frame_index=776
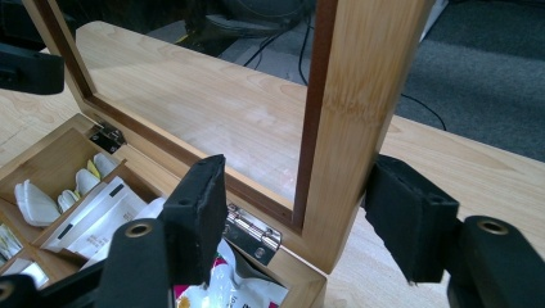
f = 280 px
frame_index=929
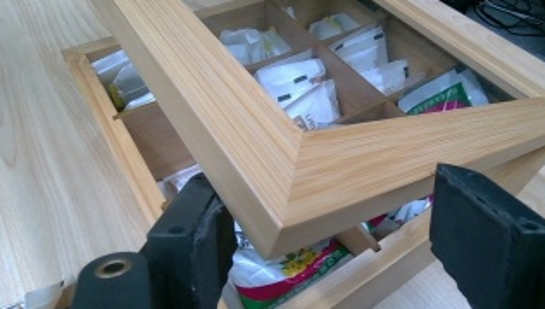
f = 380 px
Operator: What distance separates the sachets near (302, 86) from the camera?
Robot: About 25.0cm.
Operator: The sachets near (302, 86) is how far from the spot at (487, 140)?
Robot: About 12.8cm.
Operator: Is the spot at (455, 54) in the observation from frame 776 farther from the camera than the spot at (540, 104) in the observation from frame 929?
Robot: Yes.
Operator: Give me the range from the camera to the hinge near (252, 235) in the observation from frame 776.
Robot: About 14.8cm.
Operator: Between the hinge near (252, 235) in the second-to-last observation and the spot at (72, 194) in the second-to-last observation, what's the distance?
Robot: About 16.6cm.
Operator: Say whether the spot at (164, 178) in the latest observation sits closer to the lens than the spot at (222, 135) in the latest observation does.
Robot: No.
